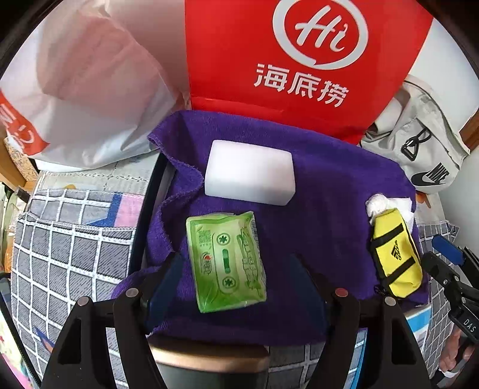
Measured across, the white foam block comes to 5cm.
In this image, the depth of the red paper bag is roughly 12cm.
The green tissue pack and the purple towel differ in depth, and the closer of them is the green tissue pack.
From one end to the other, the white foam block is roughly 8cm.
